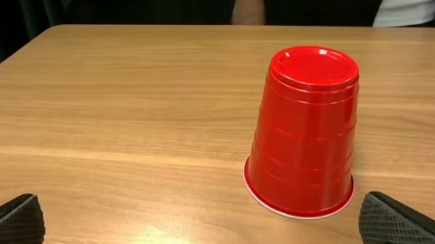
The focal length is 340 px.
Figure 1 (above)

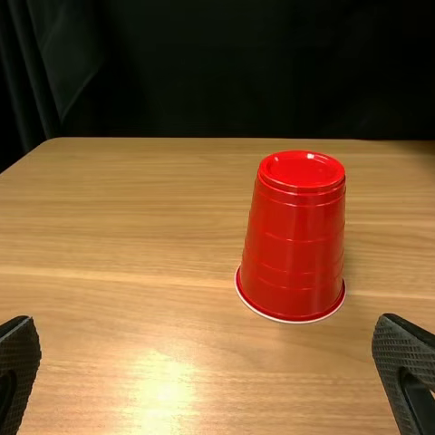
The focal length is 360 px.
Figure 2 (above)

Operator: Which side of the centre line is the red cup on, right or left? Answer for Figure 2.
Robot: right
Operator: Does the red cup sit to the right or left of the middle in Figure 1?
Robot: right
